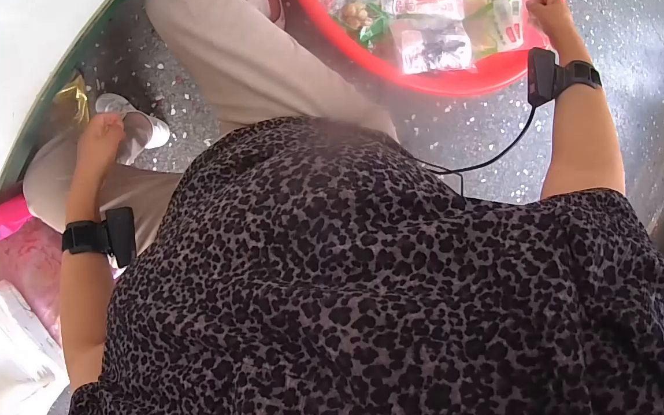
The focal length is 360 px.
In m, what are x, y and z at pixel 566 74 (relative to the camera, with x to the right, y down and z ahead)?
(0.278, -0.153, 0.329)

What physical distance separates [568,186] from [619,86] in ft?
3.355

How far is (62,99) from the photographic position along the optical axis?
656 mm

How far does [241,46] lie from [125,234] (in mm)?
252

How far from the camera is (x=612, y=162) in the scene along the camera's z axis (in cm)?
26.6

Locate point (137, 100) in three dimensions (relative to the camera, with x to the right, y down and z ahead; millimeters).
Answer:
(-475, -253, 737)

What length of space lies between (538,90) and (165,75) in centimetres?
75.9

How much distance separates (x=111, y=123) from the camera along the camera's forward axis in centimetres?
39.5

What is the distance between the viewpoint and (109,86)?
2.349 ft

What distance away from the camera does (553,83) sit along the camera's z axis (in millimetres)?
336

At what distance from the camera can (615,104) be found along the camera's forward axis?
872 millimetres

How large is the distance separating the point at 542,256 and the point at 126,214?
0.404 metres

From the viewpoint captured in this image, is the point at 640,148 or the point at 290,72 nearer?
the point at 290,72

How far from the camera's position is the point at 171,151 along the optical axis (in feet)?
2.594

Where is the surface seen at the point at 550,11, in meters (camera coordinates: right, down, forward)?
(0.301, -0.264, 0.362)

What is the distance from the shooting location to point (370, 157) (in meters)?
0.208

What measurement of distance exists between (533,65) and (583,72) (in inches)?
2.52

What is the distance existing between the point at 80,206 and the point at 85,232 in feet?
0.099

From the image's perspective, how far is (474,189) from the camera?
910 mm
